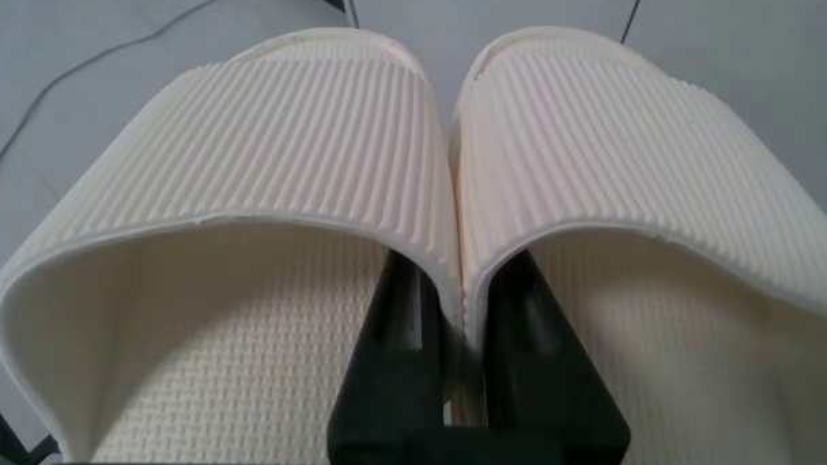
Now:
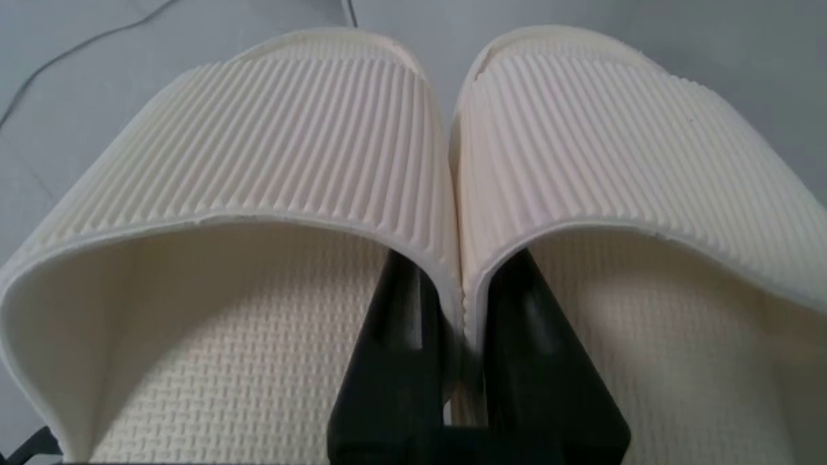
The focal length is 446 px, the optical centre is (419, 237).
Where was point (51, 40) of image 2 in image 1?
[64, 53]
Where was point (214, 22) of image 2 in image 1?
[222, 34]
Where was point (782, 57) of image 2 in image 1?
[786, 63]
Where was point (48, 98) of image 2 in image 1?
[61, 110]
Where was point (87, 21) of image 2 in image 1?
[100, 34]
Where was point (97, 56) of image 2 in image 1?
[108, 68]
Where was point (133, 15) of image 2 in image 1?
[145, 28]
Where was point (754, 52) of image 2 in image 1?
[757, 58]
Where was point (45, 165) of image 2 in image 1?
[57, 175]
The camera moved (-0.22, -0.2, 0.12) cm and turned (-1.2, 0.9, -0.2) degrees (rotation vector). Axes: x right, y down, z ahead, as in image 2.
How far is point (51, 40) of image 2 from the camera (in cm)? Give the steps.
In image 1: (64, 53)
Lens distortion: small
Without the rotation = (64, 53) rotated by (1.2, -0.9, 0.2) degrees = (50, 38)
Parallax in y = 38 - 40 = -2 px, too small to triangulate
Depth ≈ 101.9 cm
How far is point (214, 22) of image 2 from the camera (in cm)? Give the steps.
In image 1: (222, 34)
Lens distortion: small
Without the rotation = (222, 34) rotated by (1.2, -0.9, 0.2) degrees = (212, 20)
Parallax in x = 212 - 214 = -2 px, too small to triangulate
Depth ≈ 97.8 cm
